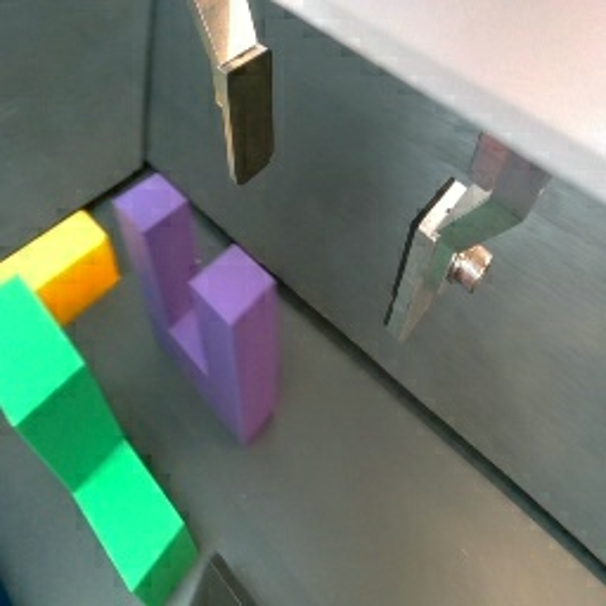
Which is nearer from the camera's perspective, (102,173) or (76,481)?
(76,481)

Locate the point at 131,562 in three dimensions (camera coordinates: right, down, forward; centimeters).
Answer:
(-7.6, 8.9, 17.0)

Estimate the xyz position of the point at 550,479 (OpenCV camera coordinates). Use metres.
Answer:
(0.158, 0.081, 0.227)

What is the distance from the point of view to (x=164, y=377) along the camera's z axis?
272 millimetres

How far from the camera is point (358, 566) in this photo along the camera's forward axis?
8.48 inches

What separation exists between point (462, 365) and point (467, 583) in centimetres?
9.9

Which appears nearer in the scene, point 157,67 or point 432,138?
point 432,138

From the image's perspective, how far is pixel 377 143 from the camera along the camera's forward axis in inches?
11.10

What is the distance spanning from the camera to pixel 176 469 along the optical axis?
9.38 inches

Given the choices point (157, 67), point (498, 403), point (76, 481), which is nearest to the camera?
point (76, 481)

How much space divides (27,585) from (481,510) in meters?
0.269

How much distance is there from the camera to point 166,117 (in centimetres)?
37.8

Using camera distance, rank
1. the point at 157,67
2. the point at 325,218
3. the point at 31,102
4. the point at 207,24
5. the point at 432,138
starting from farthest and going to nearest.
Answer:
the point at 157,67
the point at 31,102
the point at 325,218
the point at 432,138
the point at 207,24

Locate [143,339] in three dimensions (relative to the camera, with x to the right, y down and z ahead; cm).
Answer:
(-11.9, 2.0, 28.7)

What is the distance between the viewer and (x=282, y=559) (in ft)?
0.706

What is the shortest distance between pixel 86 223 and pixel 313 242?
18.2 centimetres

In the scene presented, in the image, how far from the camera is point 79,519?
220 mm

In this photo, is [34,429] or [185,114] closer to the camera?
[34,429]

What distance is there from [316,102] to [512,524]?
0.268 metres

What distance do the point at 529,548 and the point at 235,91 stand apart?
25.4 cm

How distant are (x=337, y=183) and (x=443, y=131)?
0.082 m

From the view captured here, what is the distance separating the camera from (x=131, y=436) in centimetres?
24.8

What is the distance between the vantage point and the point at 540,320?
233mm
